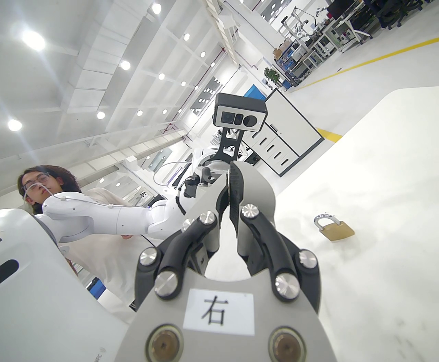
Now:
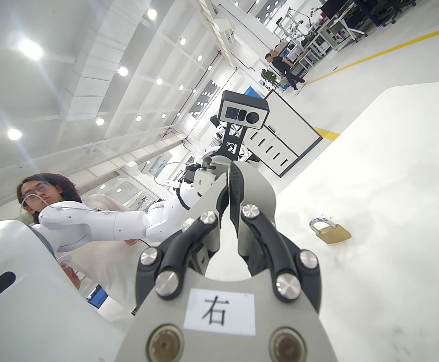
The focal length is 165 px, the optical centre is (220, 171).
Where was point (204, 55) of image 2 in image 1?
[207, 51]
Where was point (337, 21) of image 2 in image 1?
[343, 22]
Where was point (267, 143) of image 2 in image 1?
[268, 142]
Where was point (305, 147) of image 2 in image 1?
[306, 148]
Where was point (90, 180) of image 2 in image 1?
[89, 173]
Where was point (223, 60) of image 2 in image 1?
[226, 58]
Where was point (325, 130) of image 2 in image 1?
[327, 131]
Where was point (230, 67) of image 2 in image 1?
[234, 65]
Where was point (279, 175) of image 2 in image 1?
[279, 174]
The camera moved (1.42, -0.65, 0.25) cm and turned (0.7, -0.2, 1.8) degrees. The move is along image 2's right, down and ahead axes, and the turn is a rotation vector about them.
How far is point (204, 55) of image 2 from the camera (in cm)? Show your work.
Match in image 1: (207, 51)
Lens distortion: small
Corrected for the turn = (207, 51) rotated by (-0.7, 0.2, -1.8) degrees = (204, 55)
Shift in x = 204 - 204 = 0 px, too small to triangulate
Depth by eye ≈ 517.7 cm
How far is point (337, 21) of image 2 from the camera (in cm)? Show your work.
Match in image 1: (343, 22)
Lens distortion: too large to triangulate
Depth by eye ≈ 307.0 cm
